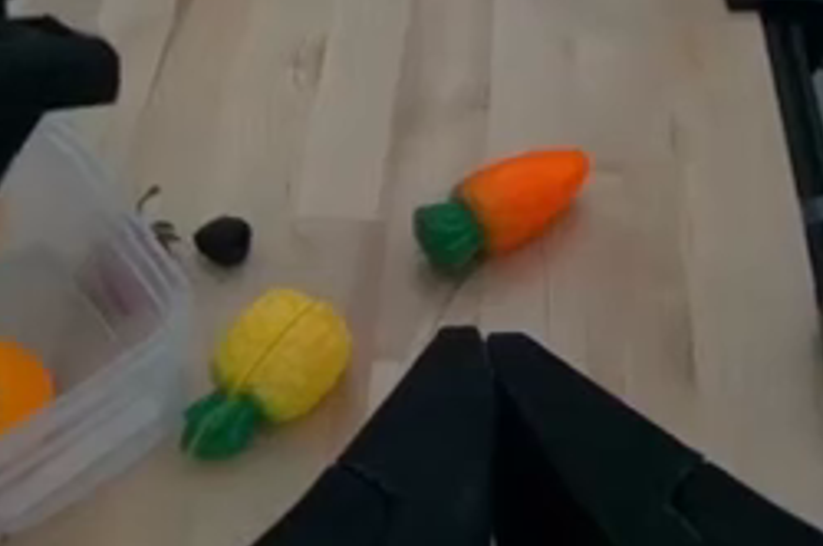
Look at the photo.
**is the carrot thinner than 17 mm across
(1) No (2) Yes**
(1)

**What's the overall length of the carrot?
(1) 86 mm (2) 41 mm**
(1)

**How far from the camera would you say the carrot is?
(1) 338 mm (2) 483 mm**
(2)

